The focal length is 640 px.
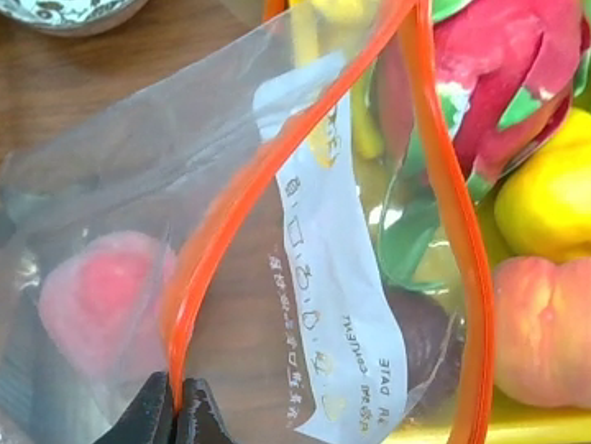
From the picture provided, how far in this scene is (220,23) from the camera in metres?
0.384

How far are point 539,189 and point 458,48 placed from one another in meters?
0.078

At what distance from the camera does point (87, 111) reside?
37.1 cm

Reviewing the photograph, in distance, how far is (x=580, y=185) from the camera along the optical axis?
12.27 inches

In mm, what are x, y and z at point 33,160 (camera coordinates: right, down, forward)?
(-149, -36, 355)

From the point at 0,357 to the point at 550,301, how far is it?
0.288 meters

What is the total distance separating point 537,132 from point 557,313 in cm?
8.6

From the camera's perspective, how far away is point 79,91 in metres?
0.373

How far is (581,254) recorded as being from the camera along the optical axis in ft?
1.048

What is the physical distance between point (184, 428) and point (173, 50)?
1.013ft

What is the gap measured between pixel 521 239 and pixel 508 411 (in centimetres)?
8.4

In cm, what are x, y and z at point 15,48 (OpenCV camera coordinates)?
(-16.7, -10.4, 37.6)

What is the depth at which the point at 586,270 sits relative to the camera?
0.299 meters

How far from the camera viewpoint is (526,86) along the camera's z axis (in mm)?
292

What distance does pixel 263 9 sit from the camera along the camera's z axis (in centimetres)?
36.6

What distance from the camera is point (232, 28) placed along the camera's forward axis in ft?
1.261

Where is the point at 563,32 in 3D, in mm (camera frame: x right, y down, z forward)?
(114, -80, 298)
